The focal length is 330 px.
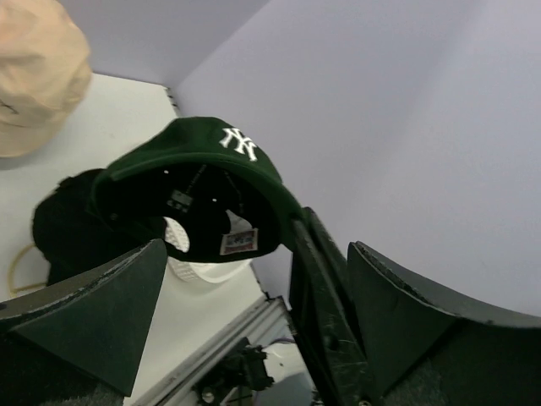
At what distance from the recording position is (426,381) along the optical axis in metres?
0.075

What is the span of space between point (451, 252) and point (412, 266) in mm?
96

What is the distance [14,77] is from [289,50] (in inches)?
24.83

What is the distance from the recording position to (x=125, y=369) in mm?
107

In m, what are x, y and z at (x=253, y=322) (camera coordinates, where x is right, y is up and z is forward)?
(-0.042, -0.311, 0.892)

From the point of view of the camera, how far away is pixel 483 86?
27.17 inches

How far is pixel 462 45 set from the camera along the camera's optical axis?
27.30 inches

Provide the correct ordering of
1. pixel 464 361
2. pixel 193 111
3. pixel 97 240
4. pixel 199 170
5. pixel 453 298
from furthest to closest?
1. pixel 193 111
2. pixel 97 240
3. pixel 199 170
4. pixel 453 298
5. pixel 464 361

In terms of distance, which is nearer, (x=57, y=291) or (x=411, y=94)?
(x=57, y=291)

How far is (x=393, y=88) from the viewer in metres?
0.771

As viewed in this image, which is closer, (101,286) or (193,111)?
(101,286)

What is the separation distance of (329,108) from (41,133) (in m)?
0.625

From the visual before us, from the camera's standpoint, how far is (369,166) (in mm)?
830

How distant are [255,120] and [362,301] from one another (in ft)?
2.867

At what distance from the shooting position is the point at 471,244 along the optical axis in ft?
2.486

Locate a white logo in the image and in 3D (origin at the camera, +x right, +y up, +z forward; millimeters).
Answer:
[238, 142], at (-20, 44, 227)

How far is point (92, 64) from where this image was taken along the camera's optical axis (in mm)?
779

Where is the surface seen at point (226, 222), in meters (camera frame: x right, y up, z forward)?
(-0.039, -0.015, 0.314)
